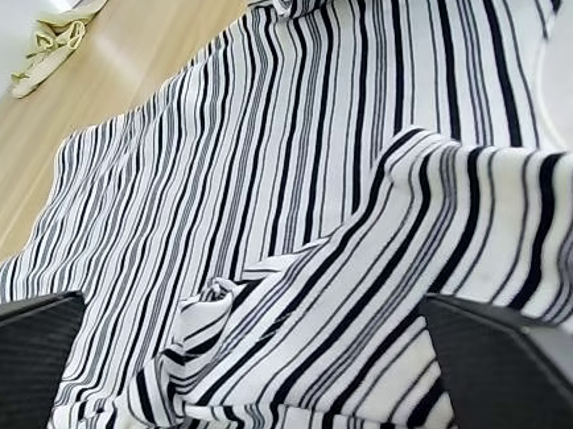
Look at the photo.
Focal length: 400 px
> Straight-line distance, point <164, 391> to point <551, 90> in inches? Number only.
6.8
> How far apart are point <396, 308> and point <310, 86> in real space, point to point in inches? Number only.
5.5
> Which is more close to camera, point <256, 90> or point <396, 308>?
point <396, 308>
